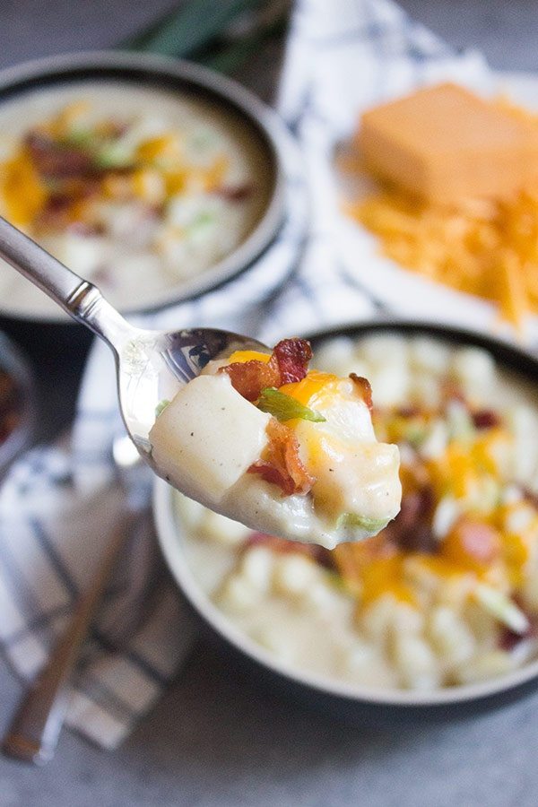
The length of the bacon bit at pixel (271, 370) is about 0.7 inches.
From one end to the other, the sliced green onion at pixel (286, 406) is roughly 0.5 inches.
The potato chunk at pixel (208, 438) measures 0.9 inches across.
The depth of the sliced green onion at pixel (286, 406) is 12.0 inches.
Side to side, the width of the sliced green onion at pixel (286, 406) is about 0.2 inches.
